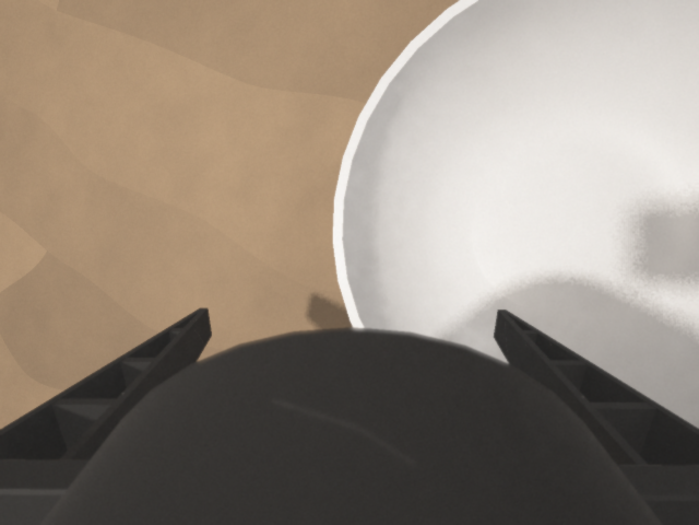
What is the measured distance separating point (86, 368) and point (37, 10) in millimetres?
190

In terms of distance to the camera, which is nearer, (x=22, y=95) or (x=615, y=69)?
(x=615, y=69)

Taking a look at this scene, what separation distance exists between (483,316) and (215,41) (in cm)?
17.0

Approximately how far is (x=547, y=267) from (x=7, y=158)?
0.276 m

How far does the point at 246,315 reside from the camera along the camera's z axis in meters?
0.172

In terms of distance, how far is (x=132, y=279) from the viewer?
187 millimetres

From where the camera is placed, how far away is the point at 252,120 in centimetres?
16.9

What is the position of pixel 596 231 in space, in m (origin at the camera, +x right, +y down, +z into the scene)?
(0.089, -0.011, 0.134)

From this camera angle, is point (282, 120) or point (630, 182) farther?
point (282, 120)

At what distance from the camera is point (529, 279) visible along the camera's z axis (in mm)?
139

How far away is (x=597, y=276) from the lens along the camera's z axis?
0.439ft

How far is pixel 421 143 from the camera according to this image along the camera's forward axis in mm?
134

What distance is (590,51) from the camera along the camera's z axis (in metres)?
0.121

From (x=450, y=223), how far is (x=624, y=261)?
61 millimetres

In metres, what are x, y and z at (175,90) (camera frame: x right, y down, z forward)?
(-0.083, -0.082, 0.178)

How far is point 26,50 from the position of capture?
0.651ft

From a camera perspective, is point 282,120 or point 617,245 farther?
point 282,120

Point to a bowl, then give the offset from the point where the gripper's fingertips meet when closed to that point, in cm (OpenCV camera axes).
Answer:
(535,186), offset (6.8, -4.8, 1.5)
